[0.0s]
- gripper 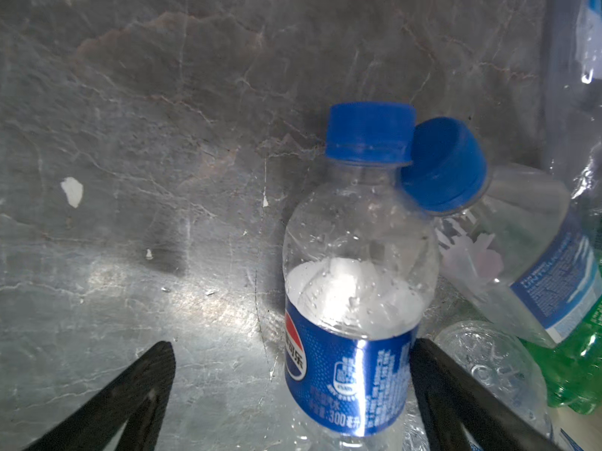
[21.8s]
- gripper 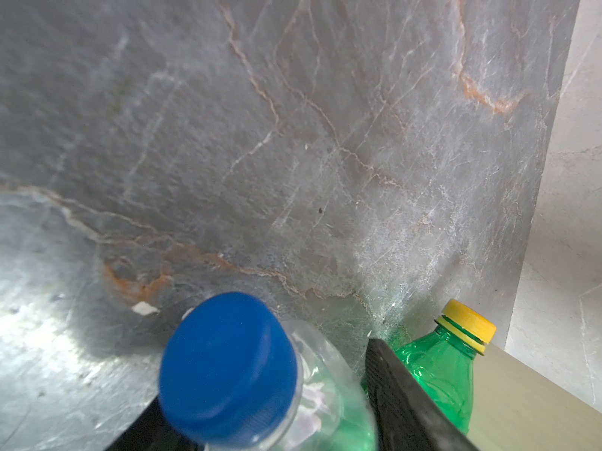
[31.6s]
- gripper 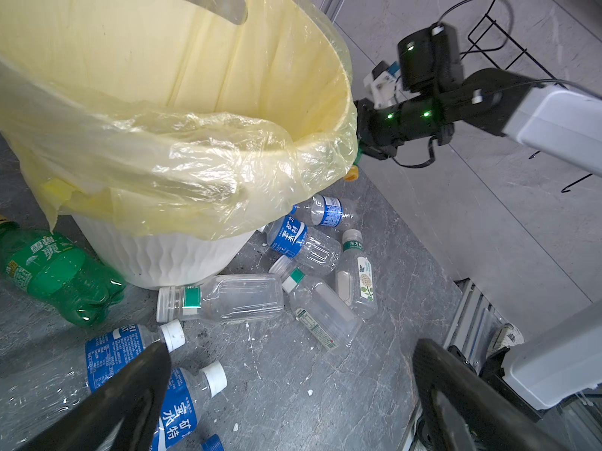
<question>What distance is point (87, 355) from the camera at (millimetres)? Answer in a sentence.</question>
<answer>The depth of point (87, 355) is 246 mm.</answer>
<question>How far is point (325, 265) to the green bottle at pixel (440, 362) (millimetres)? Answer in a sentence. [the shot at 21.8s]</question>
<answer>From point (325, 265) to the green bottle at pixel (440, 362) it is 109 mm.</answer>
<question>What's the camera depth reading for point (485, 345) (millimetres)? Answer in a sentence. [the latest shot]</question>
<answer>In camera coordinates, point (485, 345) has a depth of 607 mm.</answer>
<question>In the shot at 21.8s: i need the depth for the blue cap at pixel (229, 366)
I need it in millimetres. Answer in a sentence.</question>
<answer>The distance between the lens and the blue cap at pixel (229, 366) is 57 mm.</answer>
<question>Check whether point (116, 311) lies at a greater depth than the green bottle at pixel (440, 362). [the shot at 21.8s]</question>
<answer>No.</answer>
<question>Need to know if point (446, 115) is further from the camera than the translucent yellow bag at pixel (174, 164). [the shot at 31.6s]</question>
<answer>Yes.</answer>
